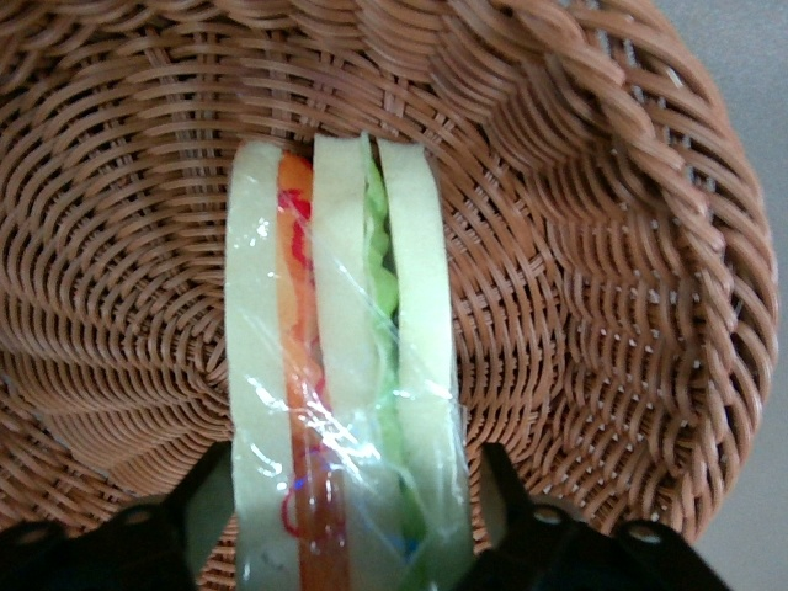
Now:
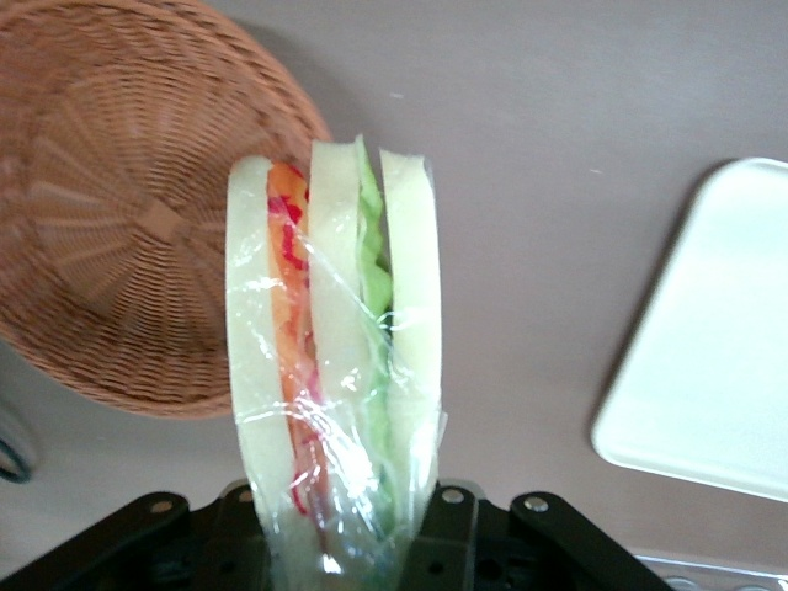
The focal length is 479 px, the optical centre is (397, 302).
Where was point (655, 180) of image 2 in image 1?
out of view
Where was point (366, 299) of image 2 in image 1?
moved
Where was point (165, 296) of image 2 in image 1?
hidden
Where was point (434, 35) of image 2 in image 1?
out of view
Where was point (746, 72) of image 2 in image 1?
out of view
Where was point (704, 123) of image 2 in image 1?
out of view
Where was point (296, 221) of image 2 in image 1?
moved
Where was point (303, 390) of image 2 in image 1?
moved
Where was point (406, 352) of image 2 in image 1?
moved
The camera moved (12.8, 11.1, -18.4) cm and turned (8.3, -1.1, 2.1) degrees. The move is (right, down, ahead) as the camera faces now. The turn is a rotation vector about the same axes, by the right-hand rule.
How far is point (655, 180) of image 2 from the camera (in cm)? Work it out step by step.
In image 1: out of view, so can't triangulate
Depth ≈ 34.1 cm
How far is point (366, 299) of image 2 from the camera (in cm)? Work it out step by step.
In image 1: it moved, so can't triangulate
Depth ≈ 10.5 cm
